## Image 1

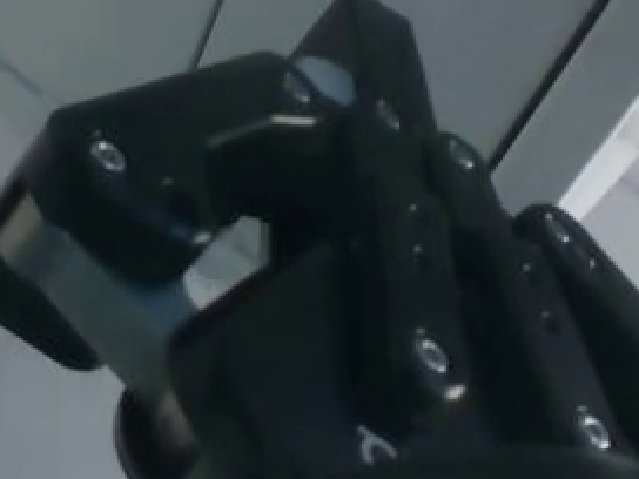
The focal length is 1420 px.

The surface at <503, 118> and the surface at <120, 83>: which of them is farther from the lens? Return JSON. {"estimate": "surface at <120, 83>"}
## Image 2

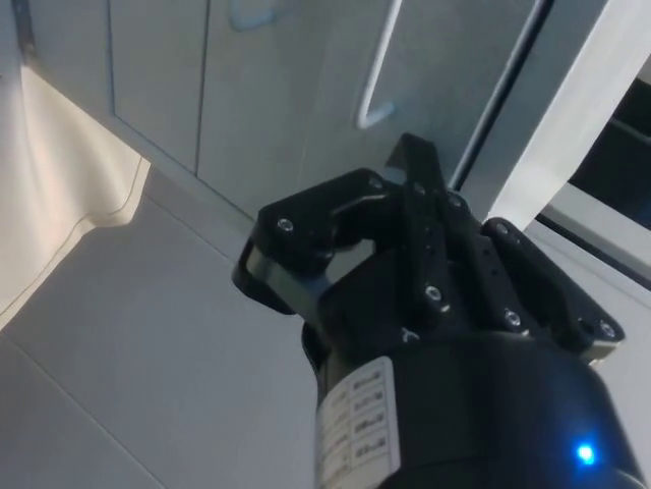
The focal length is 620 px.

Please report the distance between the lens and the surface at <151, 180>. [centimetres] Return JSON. {"estimate_cm": 136.0}
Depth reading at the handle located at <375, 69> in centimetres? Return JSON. {"estimate_cm": 26.4}
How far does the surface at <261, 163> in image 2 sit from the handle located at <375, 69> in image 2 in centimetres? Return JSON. {"estimate_cm": 10.3}
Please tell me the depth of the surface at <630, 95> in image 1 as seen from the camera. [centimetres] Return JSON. {"estimate_cm": 30.5}
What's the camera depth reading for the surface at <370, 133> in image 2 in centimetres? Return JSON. {"estimate_cm": 28.2}
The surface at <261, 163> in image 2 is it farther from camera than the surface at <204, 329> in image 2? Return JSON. {"estimate": false}
